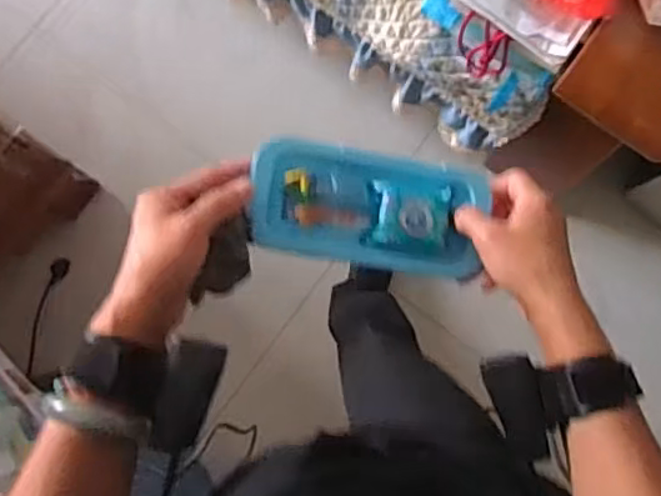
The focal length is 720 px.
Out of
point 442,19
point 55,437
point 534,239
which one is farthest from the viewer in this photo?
point 442,19

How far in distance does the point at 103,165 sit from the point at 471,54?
0.796m

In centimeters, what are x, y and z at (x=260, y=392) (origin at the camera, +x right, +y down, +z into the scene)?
(-14.0, 29.4, 150.0)

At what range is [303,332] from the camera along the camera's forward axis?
1497mm

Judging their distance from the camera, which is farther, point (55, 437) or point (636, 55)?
point (636, 55)

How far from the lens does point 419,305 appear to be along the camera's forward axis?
153.5cm

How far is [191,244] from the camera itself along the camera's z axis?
1.564 feet

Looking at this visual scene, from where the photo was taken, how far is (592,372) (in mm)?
449

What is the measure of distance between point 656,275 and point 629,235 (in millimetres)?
100

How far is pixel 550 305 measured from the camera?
18.57 inches

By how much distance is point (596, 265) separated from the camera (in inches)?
59.72

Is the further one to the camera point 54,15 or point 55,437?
point 54,15

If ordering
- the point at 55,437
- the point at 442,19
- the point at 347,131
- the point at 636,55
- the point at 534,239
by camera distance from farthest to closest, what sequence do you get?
the point at 347,131 > the point at 442,19 > the point at 636,55 > the point at 534,239 > the point at 55,437

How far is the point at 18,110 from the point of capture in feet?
4.914

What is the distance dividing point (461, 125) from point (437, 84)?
0.359 ft

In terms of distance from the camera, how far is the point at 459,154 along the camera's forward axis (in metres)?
1.411

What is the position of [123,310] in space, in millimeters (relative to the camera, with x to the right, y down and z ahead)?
(-129, 38, 460)

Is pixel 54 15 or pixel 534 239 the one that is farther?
pixel 54 15

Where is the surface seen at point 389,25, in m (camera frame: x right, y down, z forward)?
(0.096, -0.361, 1.151)

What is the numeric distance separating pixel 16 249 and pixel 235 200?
1.019 m

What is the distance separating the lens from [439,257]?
21.20 inches

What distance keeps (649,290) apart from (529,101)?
0.612 meters

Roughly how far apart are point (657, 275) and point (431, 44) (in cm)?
73.5
